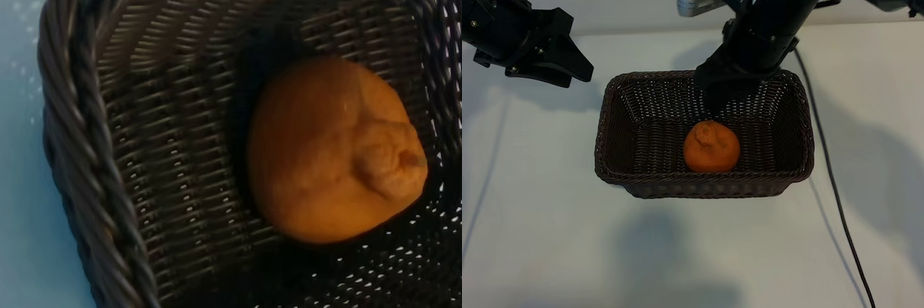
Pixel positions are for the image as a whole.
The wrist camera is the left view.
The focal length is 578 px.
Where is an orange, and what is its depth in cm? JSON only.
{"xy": [333, 149], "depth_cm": 25.3}
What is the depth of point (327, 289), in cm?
30.5
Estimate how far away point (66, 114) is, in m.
0.17
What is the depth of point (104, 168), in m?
0.17
